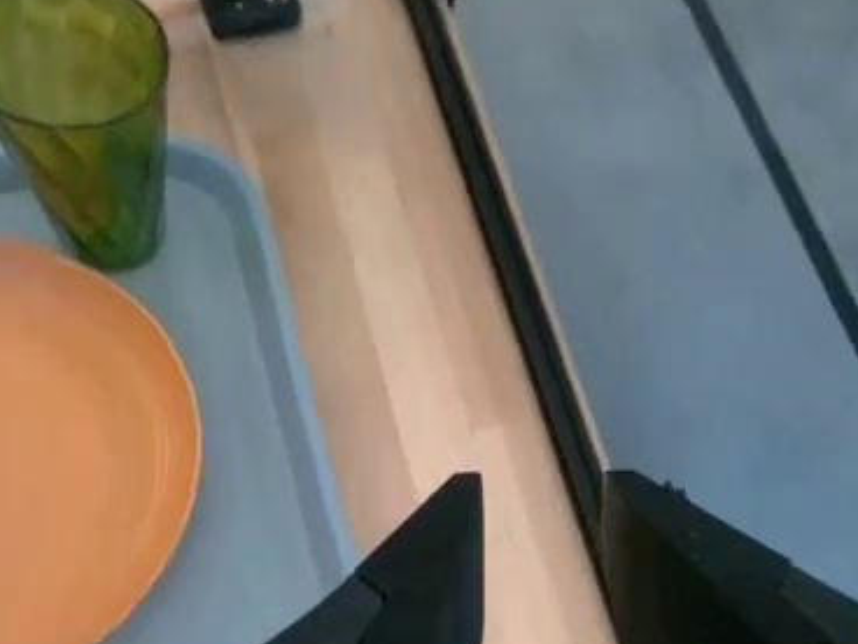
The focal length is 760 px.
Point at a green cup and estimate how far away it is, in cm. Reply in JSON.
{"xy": [59, 50], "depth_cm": 37.6}
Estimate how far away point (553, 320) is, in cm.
53.4
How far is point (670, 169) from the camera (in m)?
1.711
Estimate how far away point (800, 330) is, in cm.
164.7
